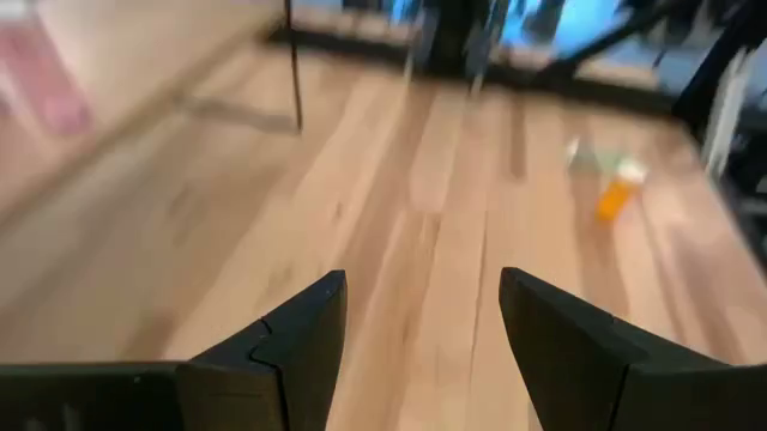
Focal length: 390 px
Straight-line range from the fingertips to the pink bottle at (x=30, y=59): 23.7 centimetres.
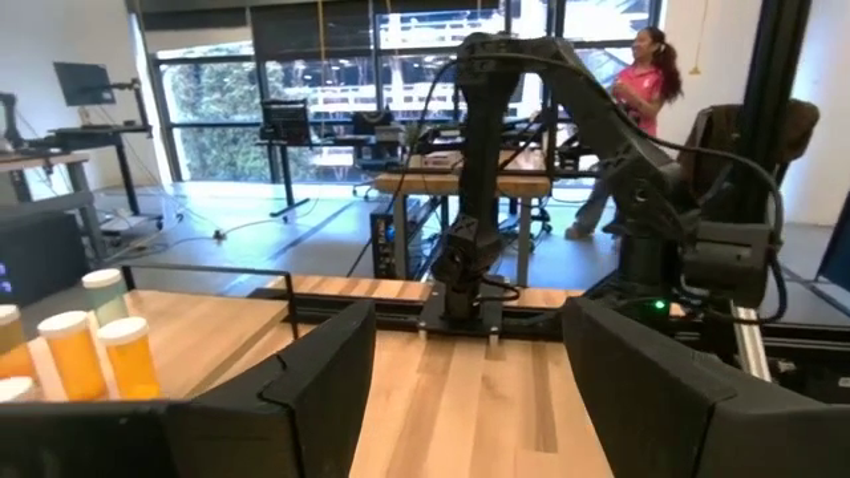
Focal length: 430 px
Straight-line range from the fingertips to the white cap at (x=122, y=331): 28.0 centimetres.
